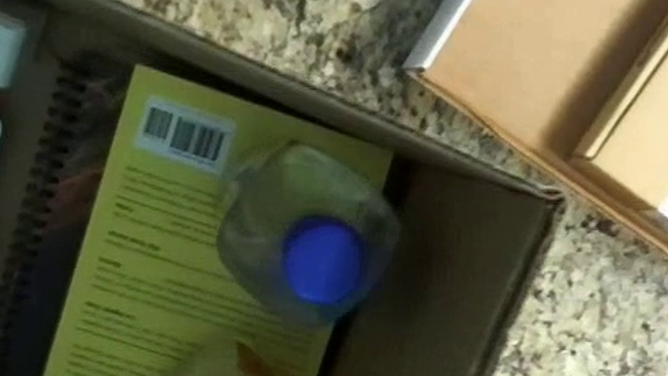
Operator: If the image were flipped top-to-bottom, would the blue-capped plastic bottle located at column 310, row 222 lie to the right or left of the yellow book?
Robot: right
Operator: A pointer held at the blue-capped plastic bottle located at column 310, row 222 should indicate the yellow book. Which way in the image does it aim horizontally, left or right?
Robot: left
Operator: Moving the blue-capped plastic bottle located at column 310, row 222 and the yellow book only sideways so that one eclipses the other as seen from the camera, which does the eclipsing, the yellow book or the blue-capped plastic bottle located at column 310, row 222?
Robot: the blue-capped plastic bottle
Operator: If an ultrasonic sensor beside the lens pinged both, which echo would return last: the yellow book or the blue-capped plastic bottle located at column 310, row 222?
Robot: the yellow book
